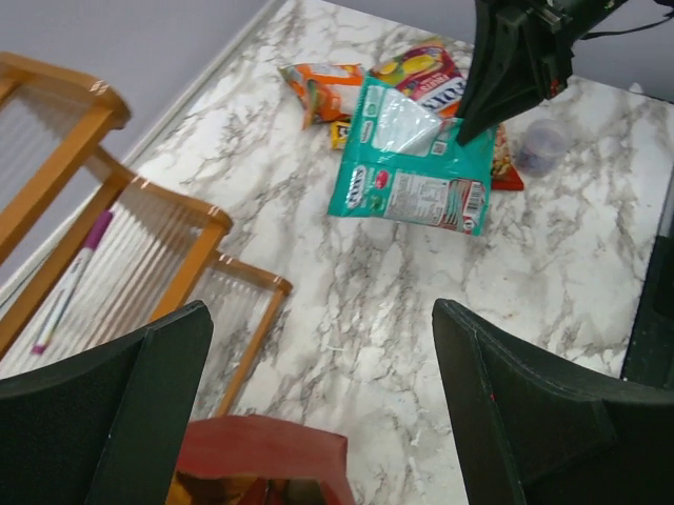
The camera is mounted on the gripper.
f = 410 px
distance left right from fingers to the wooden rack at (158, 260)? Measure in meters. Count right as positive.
-0.170
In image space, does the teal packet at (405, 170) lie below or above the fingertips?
above
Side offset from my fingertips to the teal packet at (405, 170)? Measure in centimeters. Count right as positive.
7.1
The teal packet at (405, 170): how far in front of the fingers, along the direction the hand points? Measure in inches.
9.2
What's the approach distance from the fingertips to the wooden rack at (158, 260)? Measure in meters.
0.177
